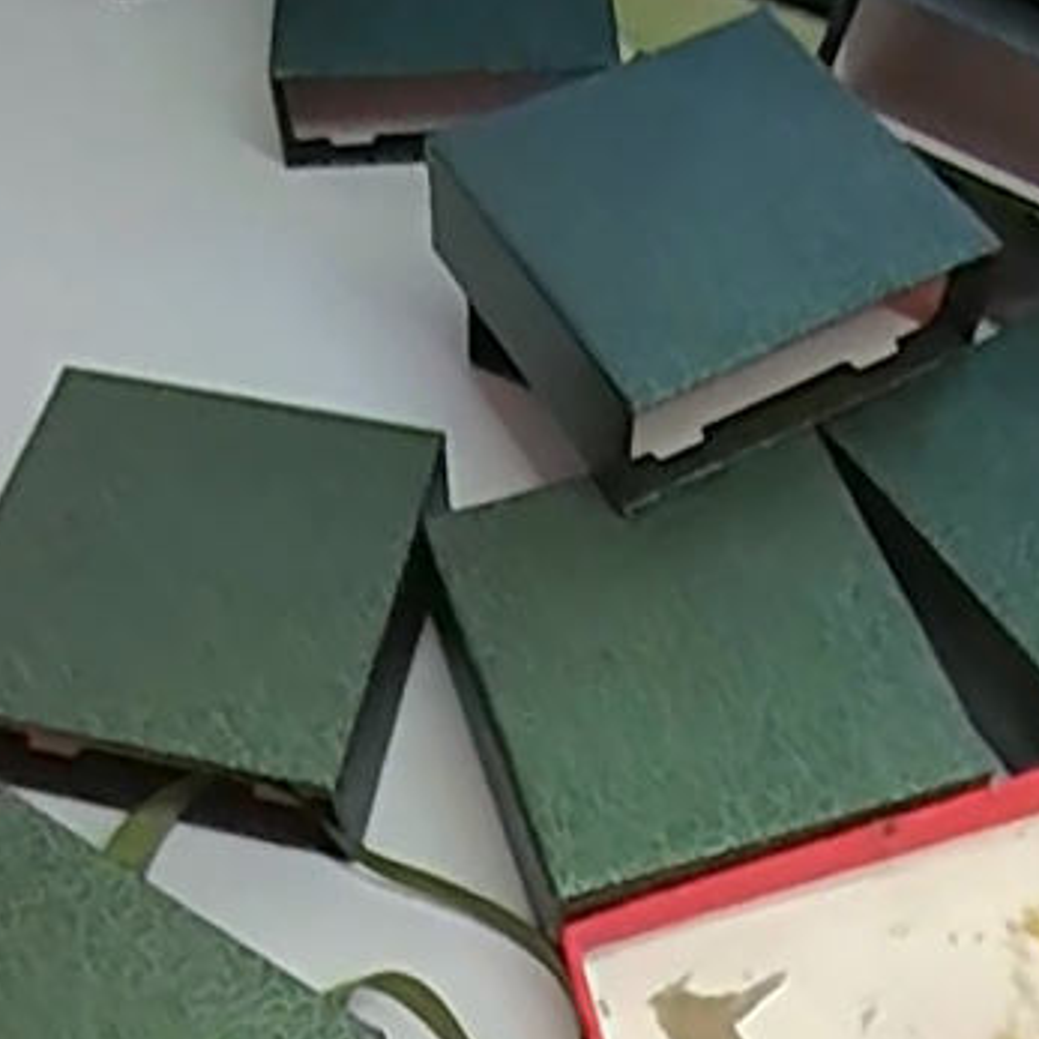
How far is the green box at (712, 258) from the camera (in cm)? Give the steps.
Edge pixels: (505, 354), (913, 150)
True span ≈ 10.2 cm
Span in the image = sqrt((913 - 505)^2 + (354 - 150)^2) = 456 px
Focal length ≈ 1710 px
Depth = focal length * true span / span in the image = 1710 * 10.2 / 456 = 38.2 cm
